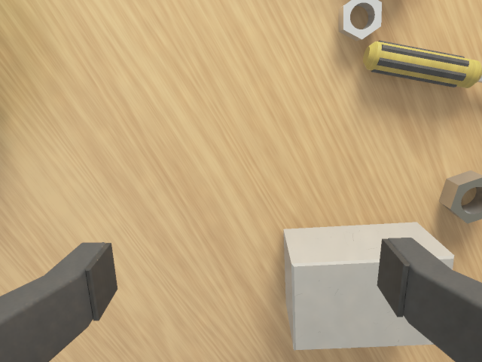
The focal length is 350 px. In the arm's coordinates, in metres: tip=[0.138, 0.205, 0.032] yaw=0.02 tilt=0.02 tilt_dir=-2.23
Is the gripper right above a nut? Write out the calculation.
Nut: pixel (372, 21)
Going straight down, the gripper lands at: (246, 183)
Offset right in the picture: about 0.066 m
Offset up in the picture: about 0.090 m
Picture right, in the arm's axes = (cos(yaw), sin(yaw)) = (cos(0.02), sin(0.02)) = (1.000, 0.020)
Picture up, in the arm's axes = (-sin(yaw), cos(yaw)) = (-0.020, 1.000)
Move = offset right * picture right + offset up * picture up = 0.066 * (1.000, 0.020) + 0.090 * (-0.020, 1.000) = (0.064, 0.091) m
Goal = tip + move = (0.138, 0.205) + (0.064, 0.091) = (0.202, 0.296) m
Distance to move = sqrt(0.064^2 + 0.091^2) = 0.111 m
Lined up (within 0.02 m)? 0.111 >= 0.02, so no
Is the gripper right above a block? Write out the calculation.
Block: pixel (346, 286)
Going straight down, the gripper lands at: (246, 183)
Offset right in the picture: about 0.052 m
Offset up in the picture: about -0.044 m
Picture right, in the arm's axes = (cos(yaw), sin(yaw)) = (cos(0.02), sin(0.02)) = (1.000, 0.020)
Picture up, in the arm's axes = (-sin(yaw), cos(yaw)) = (-0.020, 1.000)
Move = offset right * picture right + offset up * picture up = 0.052 * (1.000, 0.020) + (-0.044) * (-0.020, 1.000) = (0.053, -0.043) m
Goal = tip + move = (0.138, 0.205) + (0.053, -0.043) = (0.191, 0.162) m
Distance to move = sqrt(0.053^2 + (-0.043)^2) = 0.068 m
Lined up (within 0.02 m)? 0.068 >= 0.02, so no
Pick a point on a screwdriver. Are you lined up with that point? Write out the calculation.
Screwdriver: pixel (422, 65)
Going straight down, the gripper lands at: (246, 183)
Offset right in the picture: about 0.091 m
Offset up in the picture: about 0.067 m
Picture right, in the arm's axes = (cos(yaw), sin(yaw)) = (cos(0.02), sin(0.02)) = (1.000, 0.020)
Picture up, in the arm's axes = (-sin(yaw), cos(yaw)) = (-0.020, 1.000)
Move = offset right * picture right + offset up * picture up = 0.091 * (1.000, 0.020) + 0.067 * (-0.020, 1.000) = (0.090, 0.069) m
Goal = tip + move = (0.138, 0.205) + (0.090, 0.069) = (0.228, 0.274) m
Distance to move = sqrt(0.090^2 + 0.069^2) = 0.113 m
Lined up (within 0.02 m)? 0.113 >= 0.02, so no
